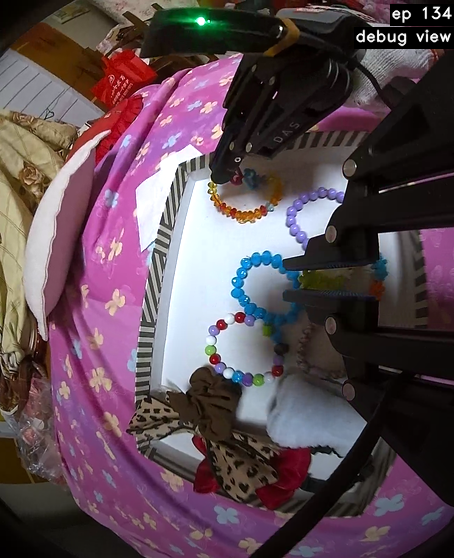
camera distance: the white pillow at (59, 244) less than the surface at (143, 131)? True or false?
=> true
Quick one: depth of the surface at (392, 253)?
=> about 14.1 centimetres
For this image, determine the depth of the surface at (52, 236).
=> about 25.1 centimetres
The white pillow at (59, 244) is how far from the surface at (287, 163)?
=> about 36.4 centimetres
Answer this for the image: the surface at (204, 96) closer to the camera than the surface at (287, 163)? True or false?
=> false
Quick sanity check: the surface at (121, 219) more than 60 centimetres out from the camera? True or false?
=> false
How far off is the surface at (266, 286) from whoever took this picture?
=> about 18.0 centimetres
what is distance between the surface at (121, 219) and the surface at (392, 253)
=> about 37.0 centimetres
